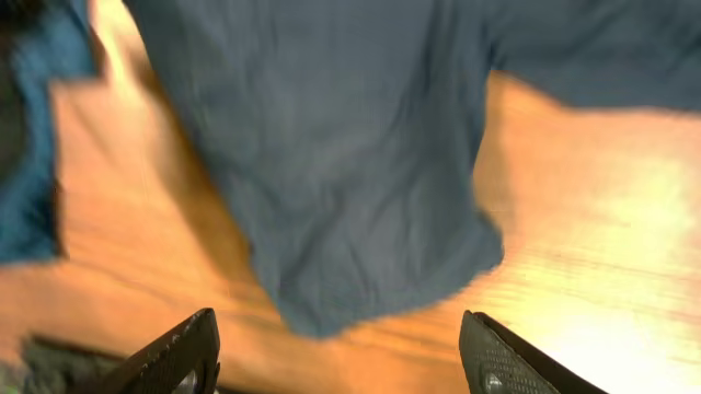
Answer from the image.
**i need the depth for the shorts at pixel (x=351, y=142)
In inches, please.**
13.9 in

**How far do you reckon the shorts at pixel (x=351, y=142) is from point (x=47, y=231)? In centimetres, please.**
39.8 cm

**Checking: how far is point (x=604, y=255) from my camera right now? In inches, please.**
12.7 in

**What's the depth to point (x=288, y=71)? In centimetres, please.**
35.6 cm

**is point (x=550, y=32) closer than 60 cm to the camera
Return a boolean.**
true

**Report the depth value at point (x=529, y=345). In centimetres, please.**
7.2 cm

